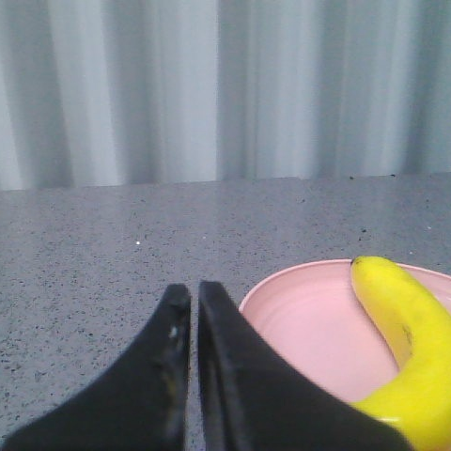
The banana lies ahead of the gripper tips, along the gripper axis, by 8.5 centimeters.
To line the gripper up with the banana, it needs to move 11.9 centimeters right.
In the end effector frame, the vertical misalignment between the approach axis and the banana is 10.2 centimeters down.
